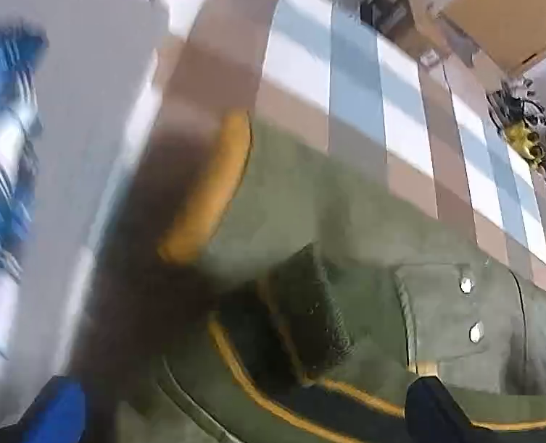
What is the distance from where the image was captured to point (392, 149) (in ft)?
1.211

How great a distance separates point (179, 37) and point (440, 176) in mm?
268

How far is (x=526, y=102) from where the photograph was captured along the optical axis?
1914 mm

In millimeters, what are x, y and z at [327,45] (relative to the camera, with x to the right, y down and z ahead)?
(51, -162, 382)

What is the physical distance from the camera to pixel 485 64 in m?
2.015

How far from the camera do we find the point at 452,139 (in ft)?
1.490

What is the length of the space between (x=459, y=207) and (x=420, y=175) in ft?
0.192

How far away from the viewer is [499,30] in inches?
71.00

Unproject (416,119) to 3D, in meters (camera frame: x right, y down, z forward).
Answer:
(0.144, -0.103, 0.420)

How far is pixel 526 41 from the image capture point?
1.805m

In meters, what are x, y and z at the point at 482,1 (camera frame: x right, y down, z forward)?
(0.980, -1.034, 1.707)

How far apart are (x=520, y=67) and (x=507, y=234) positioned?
78.24 inches

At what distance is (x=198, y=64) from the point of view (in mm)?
279

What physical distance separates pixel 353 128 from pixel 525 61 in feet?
6.981

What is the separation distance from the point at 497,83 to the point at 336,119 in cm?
212.6

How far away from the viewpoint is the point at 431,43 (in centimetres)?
126.4

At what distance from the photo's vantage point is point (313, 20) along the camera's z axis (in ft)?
1.281
